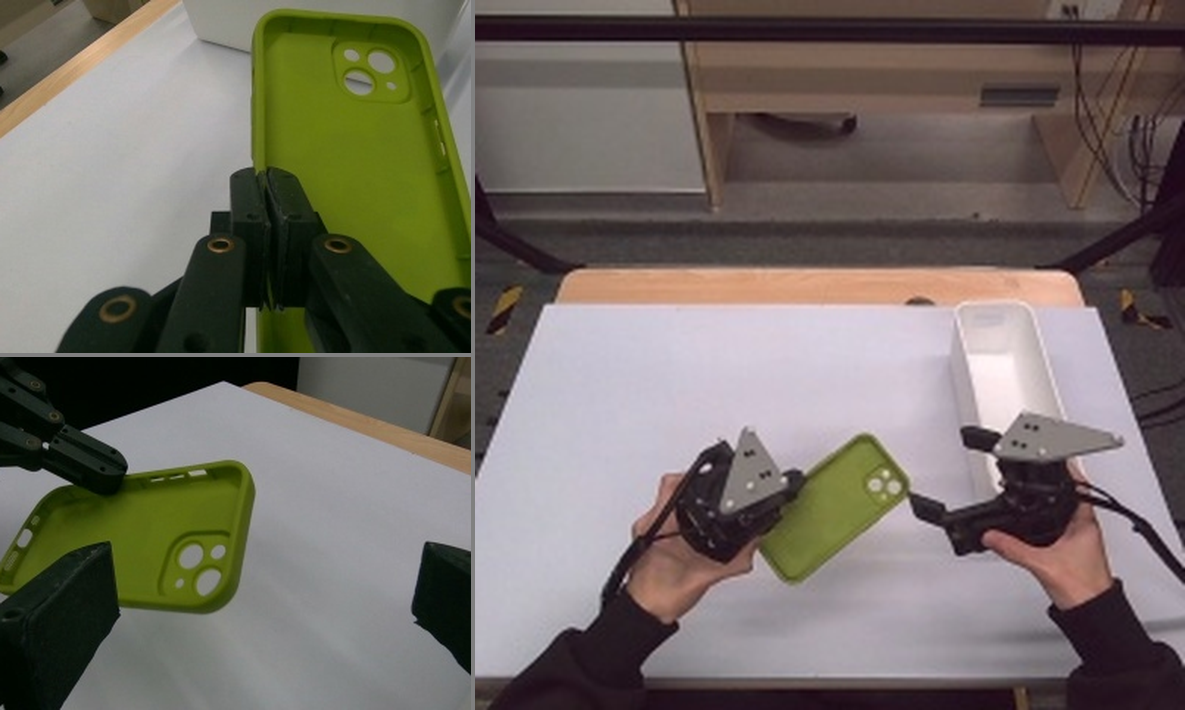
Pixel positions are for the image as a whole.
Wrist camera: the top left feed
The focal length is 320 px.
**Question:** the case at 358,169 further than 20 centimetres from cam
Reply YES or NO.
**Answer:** NO

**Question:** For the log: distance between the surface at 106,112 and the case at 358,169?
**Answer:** approx. 31.1 centimetres

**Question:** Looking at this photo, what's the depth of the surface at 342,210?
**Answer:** approx. 10.1 centimetres

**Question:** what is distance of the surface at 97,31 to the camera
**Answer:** approx. 177.3 centimetres

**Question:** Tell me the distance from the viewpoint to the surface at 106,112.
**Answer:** approx. 34.9 centimetres

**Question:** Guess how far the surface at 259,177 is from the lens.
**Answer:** approx. 9.7 centimetres

